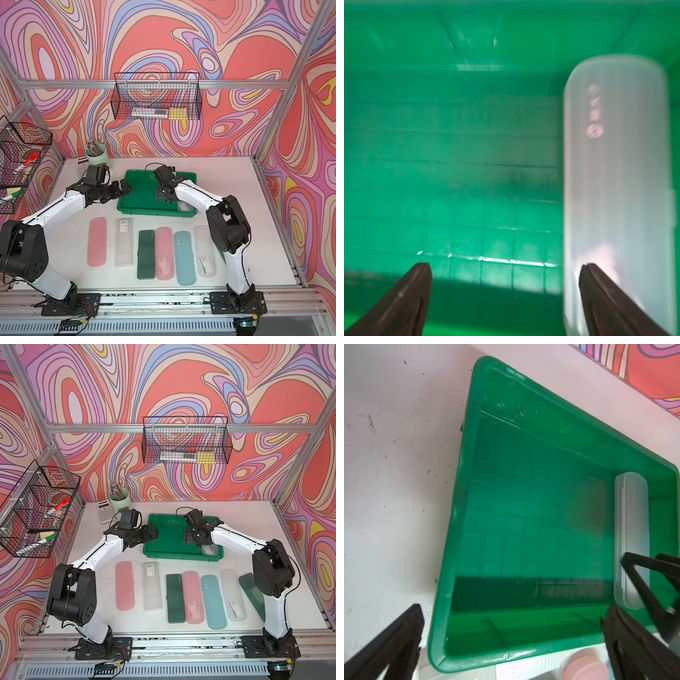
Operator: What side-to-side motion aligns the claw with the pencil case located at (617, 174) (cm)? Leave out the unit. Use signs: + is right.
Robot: 8.1
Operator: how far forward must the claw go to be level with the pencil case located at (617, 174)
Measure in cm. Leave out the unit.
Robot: 6.7
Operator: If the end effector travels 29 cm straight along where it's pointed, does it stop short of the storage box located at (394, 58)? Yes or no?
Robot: no
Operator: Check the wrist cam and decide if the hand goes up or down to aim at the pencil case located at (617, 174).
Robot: up
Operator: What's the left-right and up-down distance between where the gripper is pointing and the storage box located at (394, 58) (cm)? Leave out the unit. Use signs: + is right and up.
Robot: (-10.5, 9.5)
